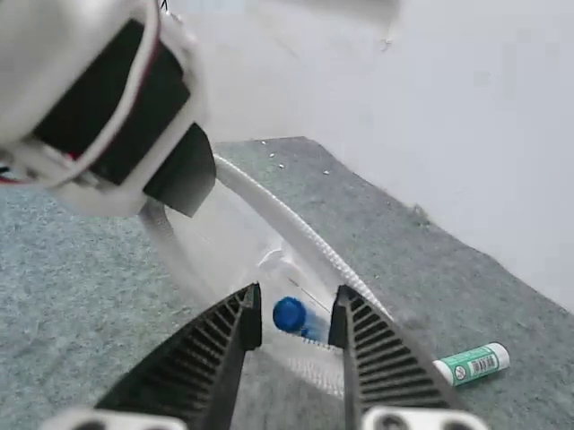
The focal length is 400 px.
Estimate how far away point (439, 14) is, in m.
0.461
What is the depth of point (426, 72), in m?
0.488
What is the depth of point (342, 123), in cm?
61.4
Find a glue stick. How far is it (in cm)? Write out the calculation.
Location: (467, 366)
Edge pixels: (468, 350), (477, 378)
Size in the image = √((477 - 468)² + (378 - 350)²) = 29 px
Real size ≈ 2.0 cm
Depth = focal length · real size / size in the image = 400 · 2.0 / 29 = 27.6 cm
